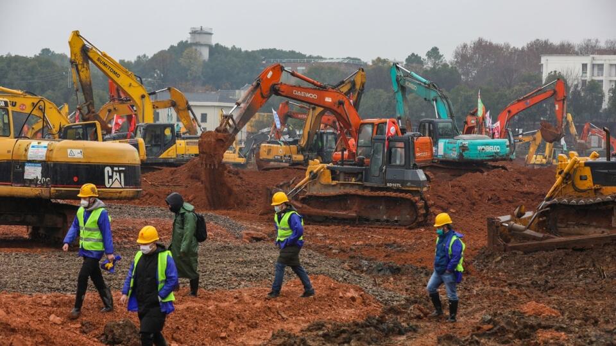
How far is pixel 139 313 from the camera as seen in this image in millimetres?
9000

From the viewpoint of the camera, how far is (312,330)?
36.6ft

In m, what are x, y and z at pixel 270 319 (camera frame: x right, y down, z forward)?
(-0.49, 1.90, 11.62)

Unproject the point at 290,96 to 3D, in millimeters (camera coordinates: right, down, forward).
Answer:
(-514, -2319, 27141)

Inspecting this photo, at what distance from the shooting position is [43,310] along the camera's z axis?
34.9 ft

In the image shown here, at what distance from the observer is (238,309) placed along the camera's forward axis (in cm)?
1159

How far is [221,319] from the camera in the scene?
437 inches

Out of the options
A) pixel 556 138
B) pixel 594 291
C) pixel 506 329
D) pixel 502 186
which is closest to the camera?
pixel 506 329

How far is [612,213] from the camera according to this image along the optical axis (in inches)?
642

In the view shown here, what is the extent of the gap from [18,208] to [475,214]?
45.0ft

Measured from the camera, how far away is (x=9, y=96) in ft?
58.9

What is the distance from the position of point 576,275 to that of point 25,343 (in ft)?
32.0

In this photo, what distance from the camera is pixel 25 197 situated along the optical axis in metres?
16.2

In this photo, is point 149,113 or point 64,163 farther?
point 149,113

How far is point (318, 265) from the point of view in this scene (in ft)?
51.4

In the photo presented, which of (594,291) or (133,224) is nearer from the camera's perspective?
(594,291)

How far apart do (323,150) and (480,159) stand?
8.09 metres

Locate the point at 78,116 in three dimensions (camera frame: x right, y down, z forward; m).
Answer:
(-9.07, -2.22, 35.47)

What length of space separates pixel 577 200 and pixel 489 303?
4164 mm

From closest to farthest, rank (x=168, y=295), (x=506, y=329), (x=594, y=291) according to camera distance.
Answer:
(x=168, y=295), (x=506, y=329), (x=594, y=291)

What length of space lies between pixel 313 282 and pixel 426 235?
8054 mm

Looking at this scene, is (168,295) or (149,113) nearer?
(168,295)

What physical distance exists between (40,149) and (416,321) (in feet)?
25.4
